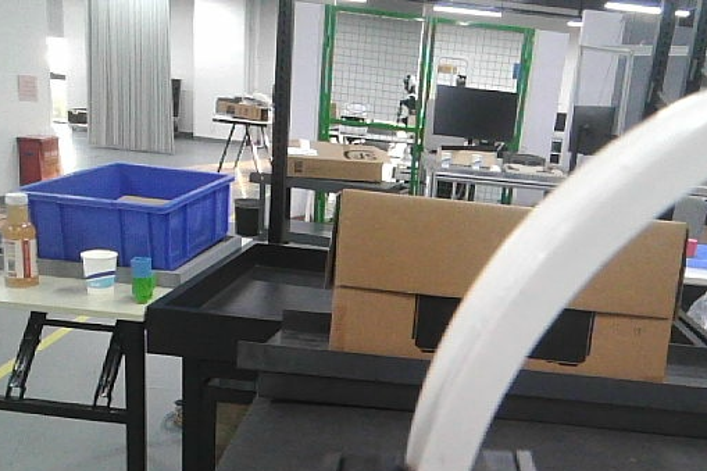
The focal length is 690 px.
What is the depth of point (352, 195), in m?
0.887
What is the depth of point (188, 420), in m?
1.405
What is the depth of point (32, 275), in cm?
136.6
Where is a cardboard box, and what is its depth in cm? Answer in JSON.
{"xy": [410, 253], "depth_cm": 90.1}
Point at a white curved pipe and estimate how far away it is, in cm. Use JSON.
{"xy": [706, 131], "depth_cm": 8.1}
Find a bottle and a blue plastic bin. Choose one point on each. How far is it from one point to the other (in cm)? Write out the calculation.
Bottle: at (18, 232), depth ~ 133.0 cm
Blue plastic bin: at (77, 211), depth ~ 140.9 cm
Difference in the image plane ~ 8.8 cm
Depth difference = 140.9 - 133.0 = 7.9 cm
Total distance = sqrt(difference in the image plane**2 + depth difference**2) = sqrt(8.8**2 + 7.9**2) = 11.8 cm
